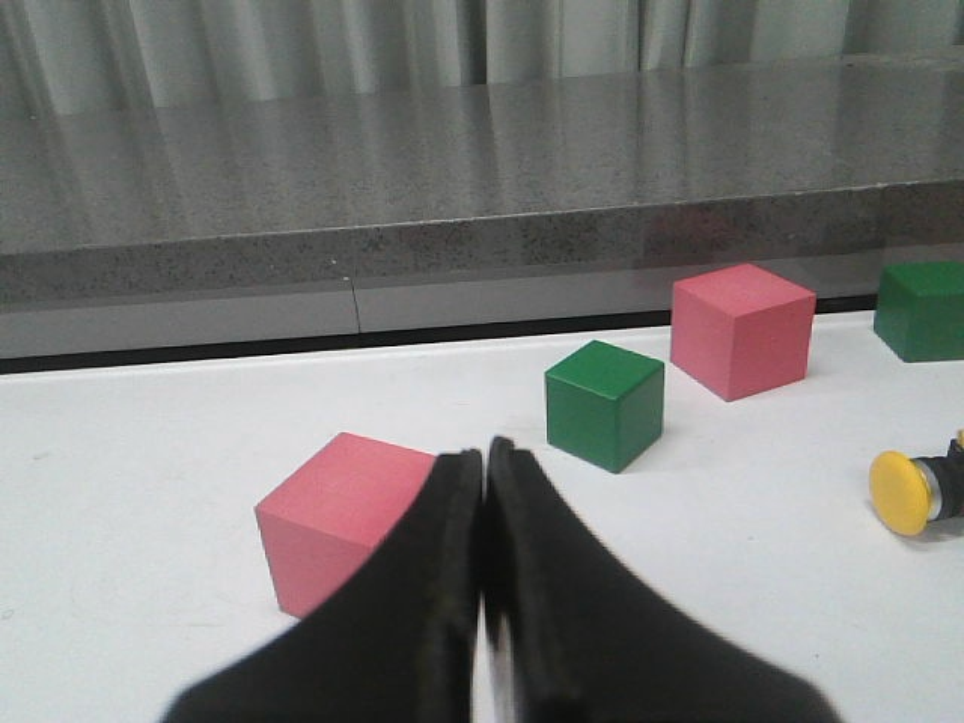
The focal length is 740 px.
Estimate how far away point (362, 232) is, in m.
0.52
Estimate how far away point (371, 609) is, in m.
0.07
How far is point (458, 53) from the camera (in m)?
1.11
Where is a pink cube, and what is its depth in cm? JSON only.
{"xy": [342, 517], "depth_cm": 30.2}
